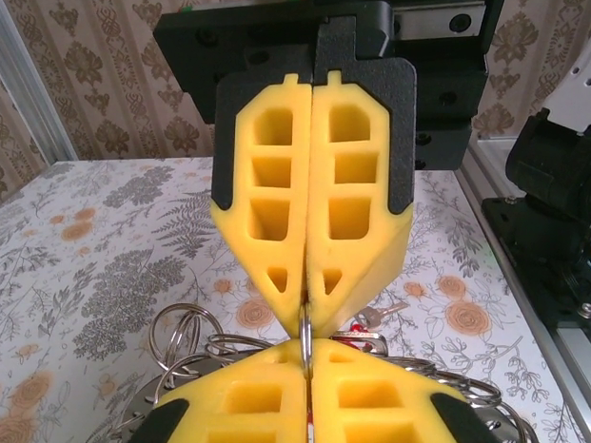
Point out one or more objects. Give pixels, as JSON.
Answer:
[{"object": "red tag", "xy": [362, 338]}]

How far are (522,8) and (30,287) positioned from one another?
0.748 m

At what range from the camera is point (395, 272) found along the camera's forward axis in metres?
0.101

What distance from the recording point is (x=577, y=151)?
0.965 feet

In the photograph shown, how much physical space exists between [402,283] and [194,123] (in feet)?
1.612

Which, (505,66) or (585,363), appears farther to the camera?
(505,66)

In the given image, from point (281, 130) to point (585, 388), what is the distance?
33.2 cm

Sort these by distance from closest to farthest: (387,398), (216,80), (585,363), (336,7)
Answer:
(387,398), (336,7), (216,80), (585,363)

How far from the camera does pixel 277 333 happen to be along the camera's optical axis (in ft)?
1.149

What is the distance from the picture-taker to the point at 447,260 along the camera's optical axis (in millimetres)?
409

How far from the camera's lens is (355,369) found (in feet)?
0.240

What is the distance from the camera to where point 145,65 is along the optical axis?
2.079ft

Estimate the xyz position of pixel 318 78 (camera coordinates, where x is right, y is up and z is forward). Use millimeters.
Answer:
(6, 37, 95)

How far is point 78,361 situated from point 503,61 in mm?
690

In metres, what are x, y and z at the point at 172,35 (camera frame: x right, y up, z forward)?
(-0.036, 0.055, 0.109)

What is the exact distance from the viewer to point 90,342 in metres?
0.358

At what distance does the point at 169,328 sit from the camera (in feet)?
1.192

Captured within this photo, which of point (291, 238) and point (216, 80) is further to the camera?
point (216, 80)
